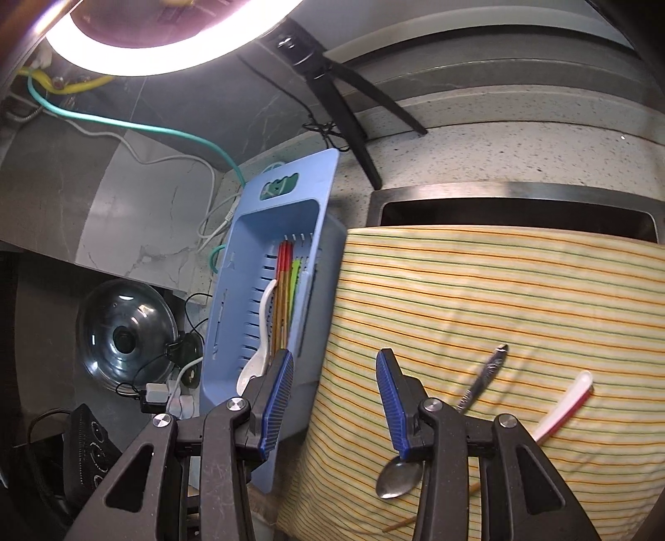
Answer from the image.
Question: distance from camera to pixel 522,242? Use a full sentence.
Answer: Pixel 522,242 sits 0.160 m from the camera.

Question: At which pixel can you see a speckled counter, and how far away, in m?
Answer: 498,145, 0.215 m

